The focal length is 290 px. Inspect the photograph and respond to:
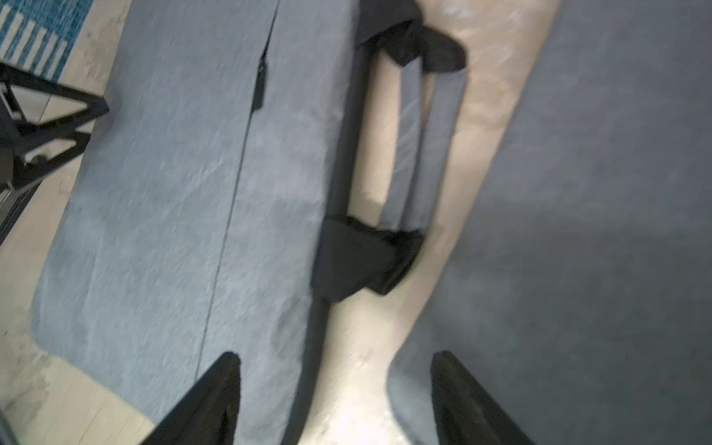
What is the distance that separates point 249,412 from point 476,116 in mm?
210

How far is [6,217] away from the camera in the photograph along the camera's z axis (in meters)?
0.380

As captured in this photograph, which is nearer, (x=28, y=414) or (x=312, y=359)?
(x=312, y=359)

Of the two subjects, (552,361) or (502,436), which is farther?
(552,361)

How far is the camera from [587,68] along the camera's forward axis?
0.138 metres

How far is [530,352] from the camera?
0.424 feet

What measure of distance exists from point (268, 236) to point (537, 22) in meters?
0.203

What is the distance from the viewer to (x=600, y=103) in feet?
0.438

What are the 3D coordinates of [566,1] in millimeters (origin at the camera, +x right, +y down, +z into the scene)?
(104, -103, 148)

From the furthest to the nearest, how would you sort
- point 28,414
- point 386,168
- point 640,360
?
1. point 28,414
2. point 386,168
3. point 640,360

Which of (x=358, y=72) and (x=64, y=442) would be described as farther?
(x=64, y=442)

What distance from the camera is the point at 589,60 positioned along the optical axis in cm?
13.8

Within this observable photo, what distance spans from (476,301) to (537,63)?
0.113 meters

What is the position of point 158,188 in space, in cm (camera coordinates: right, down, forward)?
(-15.3, -2.5, 21.5)

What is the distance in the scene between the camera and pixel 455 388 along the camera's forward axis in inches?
3.27

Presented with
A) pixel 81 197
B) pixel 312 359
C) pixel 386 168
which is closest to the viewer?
pixel 312 359

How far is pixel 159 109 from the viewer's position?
23.4 centimetres

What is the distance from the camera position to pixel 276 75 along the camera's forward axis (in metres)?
0.192

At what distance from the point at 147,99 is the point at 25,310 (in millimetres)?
311

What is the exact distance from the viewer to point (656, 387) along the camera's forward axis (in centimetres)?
11.4

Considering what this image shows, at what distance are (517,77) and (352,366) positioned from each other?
0.190m

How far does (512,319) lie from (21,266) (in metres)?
0.555

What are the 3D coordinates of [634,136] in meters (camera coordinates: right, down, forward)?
(0.113, -0.033, 0.127)
